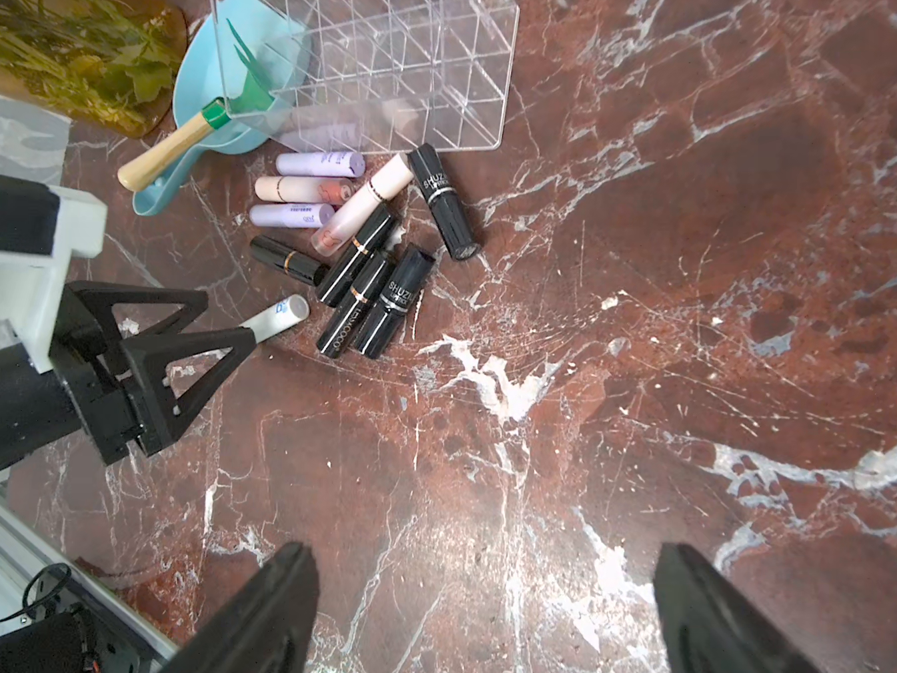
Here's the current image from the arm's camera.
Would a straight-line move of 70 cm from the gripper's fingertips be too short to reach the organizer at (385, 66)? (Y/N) N.
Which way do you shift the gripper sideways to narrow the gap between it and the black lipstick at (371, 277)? left
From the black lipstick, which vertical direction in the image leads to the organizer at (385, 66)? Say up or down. up
